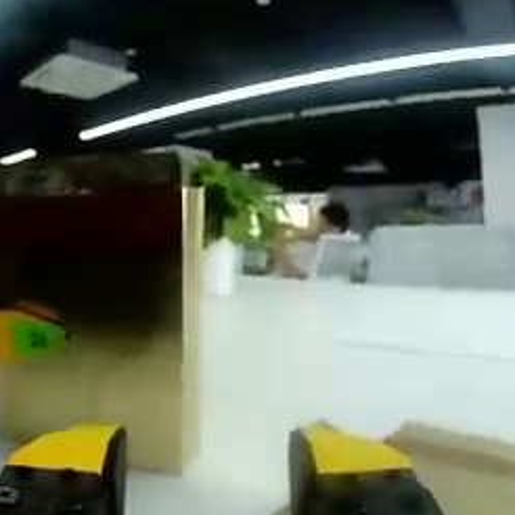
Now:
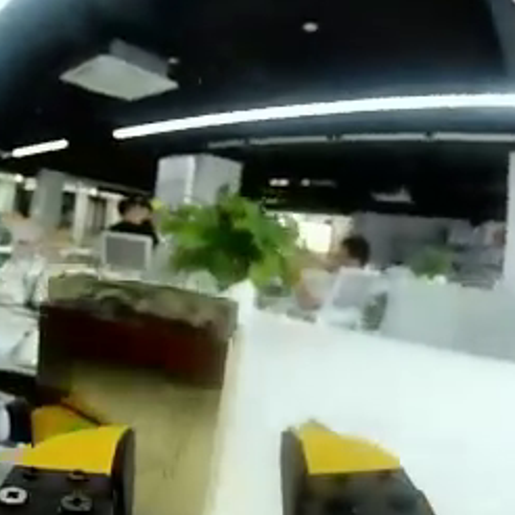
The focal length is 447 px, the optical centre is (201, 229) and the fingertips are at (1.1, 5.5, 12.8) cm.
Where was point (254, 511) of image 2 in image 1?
[246, 428]
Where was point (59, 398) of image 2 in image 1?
[11, 304]
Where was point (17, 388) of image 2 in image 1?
out of view
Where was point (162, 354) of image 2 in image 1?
[127, 248]
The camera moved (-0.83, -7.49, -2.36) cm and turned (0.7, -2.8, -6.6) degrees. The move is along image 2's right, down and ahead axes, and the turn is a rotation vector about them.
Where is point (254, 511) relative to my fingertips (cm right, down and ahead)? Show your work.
Match in image 1: (246, 428)
Lens distortion: too large to triangulate
Depth ≈ 29.8 cm
Right of the camera ≈ 4.2 cm
Down from the camera ≈ 22.2 cm
Offset = (right, down, depth) - fingertips = (4.2, 22.2, 29.8) - (1.1, 5.5, 12.8) = (3.1, 16.7, 17.0) cm
Would the fingertips close on that exact spot? no
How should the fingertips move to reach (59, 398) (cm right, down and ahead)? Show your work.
Match in image 1: (11, 304)
Lens distortion: too large to triangulate
Depth ≈ 27.0 cm
Right of the camera ≈ -9.4 cm
Down from the camera ≈ 11.2 cm
Offset = (right, down, depth) - fingertips = (-9.4, 11.2, 27.0) - (1.1, 5.5, 12.8) = (-10.5, 5.7, 14.2) cm
Would the fingertips close on that exact spot? no
